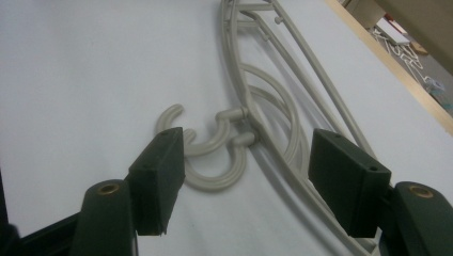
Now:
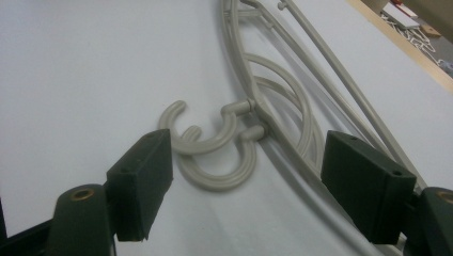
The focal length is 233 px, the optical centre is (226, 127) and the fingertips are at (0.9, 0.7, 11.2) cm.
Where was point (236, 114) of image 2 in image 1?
[230, 121]
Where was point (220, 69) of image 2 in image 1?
[217, 77]
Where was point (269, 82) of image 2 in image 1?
[262, 92]
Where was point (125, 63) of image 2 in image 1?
[126, 65]
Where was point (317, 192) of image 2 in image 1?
[299, 196]
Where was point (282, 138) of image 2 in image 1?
[271, 145]
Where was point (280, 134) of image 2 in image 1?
[269, 142]
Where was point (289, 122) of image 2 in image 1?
[278, 130]
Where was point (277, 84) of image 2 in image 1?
[269, 94]
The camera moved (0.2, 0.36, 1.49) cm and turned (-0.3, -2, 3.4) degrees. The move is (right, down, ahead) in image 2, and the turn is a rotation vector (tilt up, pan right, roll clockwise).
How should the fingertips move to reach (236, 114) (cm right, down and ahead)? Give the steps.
Match in image 1: (230, 121)
Lens distortion: small
Without the rotation = (230, 121) rotated by (0.3, 2, -3.4) degrees = (238, 119)
Shift in y = 119 − 114 = 5 px, too small to triangulate
Depth by eye ≈ 20.1 cm
Right of the camera = (x − centre x) × depth / focal length = (236 − 226) × 20.1 / 233 = 0.9 cm
Down from the camera = (y − centre y) × depth / focal length = (114 − 127) × 20.1 / 233 = -1.1 cm
Offset = (right, down, depth) − fingertips = (0.9, -1.1, 20.1) − (0.9, 0.7, 11.2) = (0.0, -1.8, 8.9) cm
Between the fingers? no
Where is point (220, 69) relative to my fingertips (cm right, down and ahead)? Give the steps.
Match in image 1: (217, 77)
Lens distortion: small
Without the rotation = (217, 77) rotated by (0.3, 2, -3.4) degrees = (222, 76)
Shift in y = 76 − 69 = 7 px, too small to triangulate
Depth by eye ≈ 24.9 cm
Right of the camera = (x − centre x) × depth / focal length = (220 − 226) × 24.9 / 233 = -0.6 cm
Down from the camera = (y − centre y) × depth / focal length = (69 − 127) × 24.9 / 233 = -6.2 cm
Offset = (right, down, depth) − fingertips = (-0.6, -6.2, 24.9) − (0.9, 0.7, 11.2) = (-1.5, -6.9, 13.7) cm
Between the fingers? no
